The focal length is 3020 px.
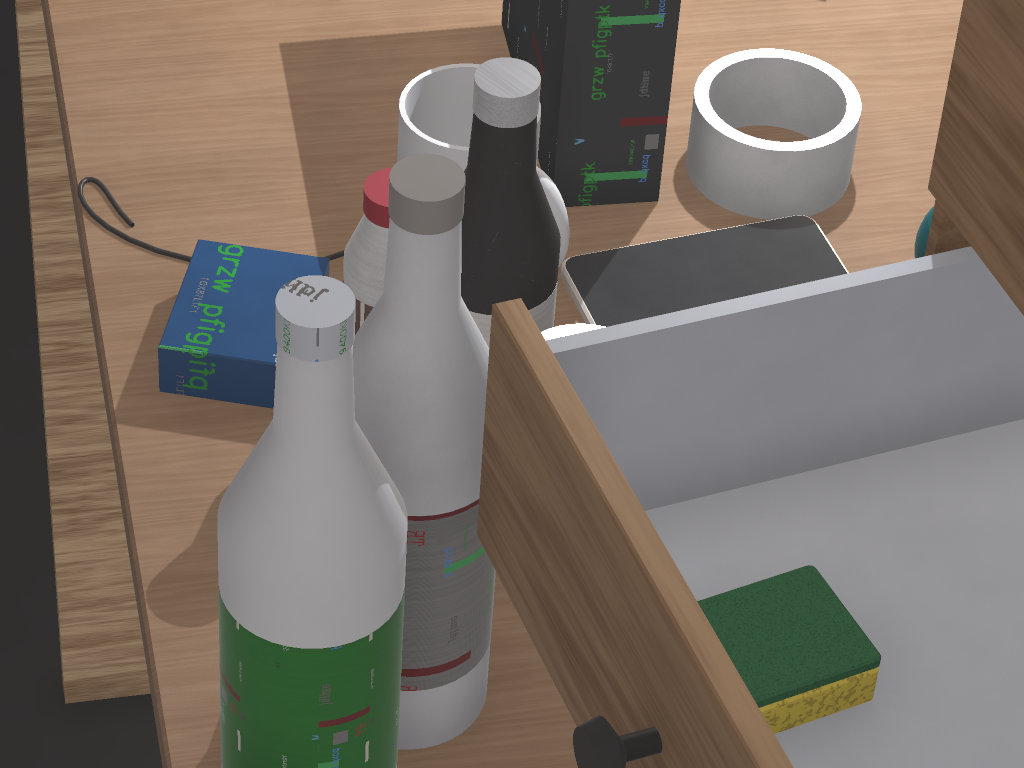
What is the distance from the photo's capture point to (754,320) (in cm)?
121.8

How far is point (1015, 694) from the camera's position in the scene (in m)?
1.207

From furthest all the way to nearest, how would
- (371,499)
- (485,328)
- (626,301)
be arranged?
(626,301), (485,328), (371,499)

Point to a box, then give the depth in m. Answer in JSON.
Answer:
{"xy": [229, 323], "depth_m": 1.520}

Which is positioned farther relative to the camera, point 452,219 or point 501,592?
point 501,592

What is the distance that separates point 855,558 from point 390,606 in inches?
7.79

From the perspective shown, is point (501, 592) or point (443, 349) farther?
point (501, 592)

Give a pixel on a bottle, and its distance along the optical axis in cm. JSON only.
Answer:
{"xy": [311, 563], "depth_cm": 117.6}

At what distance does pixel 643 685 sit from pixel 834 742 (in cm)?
12.1

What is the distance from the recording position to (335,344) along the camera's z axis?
112.7 cm

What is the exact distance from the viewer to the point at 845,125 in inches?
64.60

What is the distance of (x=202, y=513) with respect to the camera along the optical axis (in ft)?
4.808

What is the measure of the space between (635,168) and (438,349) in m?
0.440

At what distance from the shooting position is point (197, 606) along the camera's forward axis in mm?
1421

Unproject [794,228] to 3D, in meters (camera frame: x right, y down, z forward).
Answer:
(0.153, -0.084, 1.637)

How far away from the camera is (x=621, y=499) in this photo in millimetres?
1095

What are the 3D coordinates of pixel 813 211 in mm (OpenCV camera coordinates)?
(165, -95, 1657)

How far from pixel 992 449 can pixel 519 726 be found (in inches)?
9.87

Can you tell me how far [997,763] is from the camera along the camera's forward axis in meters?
1.180
